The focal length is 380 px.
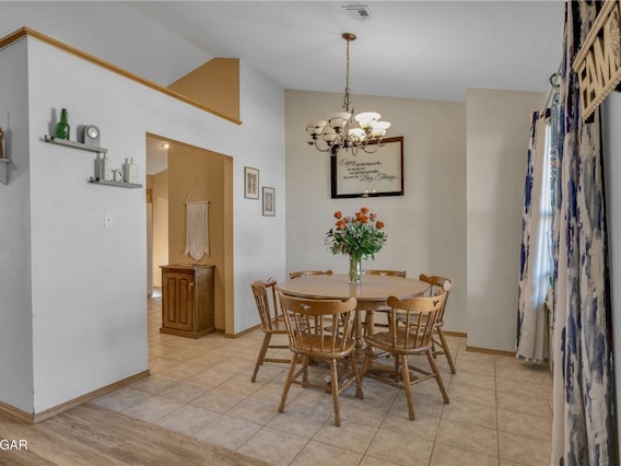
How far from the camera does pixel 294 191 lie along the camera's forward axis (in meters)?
5.39

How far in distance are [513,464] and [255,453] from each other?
1.40 m

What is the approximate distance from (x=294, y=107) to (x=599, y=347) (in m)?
4.75

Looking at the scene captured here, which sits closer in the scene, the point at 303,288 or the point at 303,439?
the point at 303,439

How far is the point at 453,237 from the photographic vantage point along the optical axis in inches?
180

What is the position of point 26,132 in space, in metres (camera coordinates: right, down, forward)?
(-1.84, -0.65, 2.42)

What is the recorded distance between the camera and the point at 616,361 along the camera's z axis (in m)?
1.28

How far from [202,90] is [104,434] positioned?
3828 millimetres

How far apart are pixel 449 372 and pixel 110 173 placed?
10.7ft

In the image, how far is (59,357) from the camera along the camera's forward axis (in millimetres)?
2573

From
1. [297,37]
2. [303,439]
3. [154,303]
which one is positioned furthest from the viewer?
[154,303]

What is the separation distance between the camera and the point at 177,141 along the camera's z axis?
3613 millimetres

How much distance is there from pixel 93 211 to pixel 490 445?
3.05m

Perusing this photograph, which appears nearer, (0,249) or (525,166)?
(0,249)

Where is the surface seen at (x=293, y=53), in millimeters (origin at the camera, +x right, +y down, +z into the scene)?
(-177, -1840, 3928)

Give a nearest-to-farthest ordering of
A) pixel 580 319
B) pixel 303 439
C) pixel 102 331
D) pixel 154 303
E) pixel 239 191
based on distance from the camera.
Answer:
pixel 580 319 < pixel 303 439 < pixel 102 331 < pixel 239 191 < pixel 154 303

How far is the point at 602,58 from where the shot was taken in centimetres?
109

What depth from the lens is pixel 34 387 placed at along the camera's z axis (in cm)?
243

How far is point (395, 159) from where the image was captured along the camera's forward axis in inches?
190

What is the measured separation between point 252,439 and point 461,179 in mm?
3583

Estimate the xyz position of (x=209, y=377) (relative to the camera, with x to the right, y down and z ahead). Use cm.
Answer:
(-86, 123, 324)

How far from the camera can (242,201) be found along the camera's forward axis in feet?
14.9
